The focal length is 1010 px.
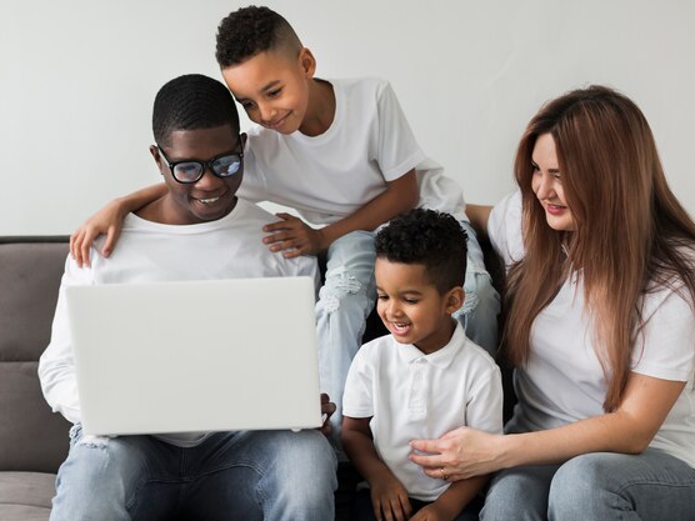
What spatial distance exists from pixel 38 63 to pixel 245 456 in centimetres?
151

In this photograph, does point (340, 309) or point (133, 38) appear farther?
point (133, 38)

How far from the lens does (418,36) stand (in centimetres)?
297

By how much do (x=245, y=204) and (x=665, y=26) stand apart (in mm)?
1489

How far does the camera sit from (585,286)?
6.76 ft

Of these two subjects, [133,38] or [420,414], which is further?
[133,38]

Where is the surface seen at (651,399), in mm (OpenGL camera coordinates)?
(591, -269, -1953)

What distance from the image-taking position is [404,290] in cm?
198

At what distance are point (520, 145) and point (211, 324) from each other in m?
0.76

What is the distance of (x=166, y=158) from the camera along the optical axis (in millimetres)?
2114

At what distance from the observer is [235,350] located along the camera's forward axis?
1792 mm

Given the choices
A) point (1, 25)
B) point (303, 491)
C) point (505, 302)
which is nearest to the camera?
point (303, 491)

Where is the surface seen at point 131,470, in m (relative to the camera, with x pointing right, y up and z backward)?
(-0.41, -0.40, -1.91)

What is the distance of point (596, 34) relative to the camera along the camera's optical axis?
3.00 m

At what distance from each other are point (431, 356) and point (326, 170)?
573 millimetres

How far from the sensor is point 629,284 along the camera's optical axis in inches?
78.2

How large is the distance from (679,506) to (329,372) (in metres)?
0.76

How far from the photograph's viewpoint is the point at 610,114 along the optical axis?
1.97 meters

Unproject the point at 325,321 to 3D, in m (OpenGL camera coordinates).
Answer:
(-0.05, -0.13, -2.18)

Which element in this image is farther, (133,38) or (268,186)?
(133,38)

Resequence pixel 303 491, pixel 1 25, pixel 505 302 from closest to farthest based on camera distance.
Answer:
pixel 303 491 → pixel 505 302 → pixel 1 25

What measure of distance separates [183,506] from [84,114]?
1.38 metres

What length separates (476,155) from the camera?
305cm
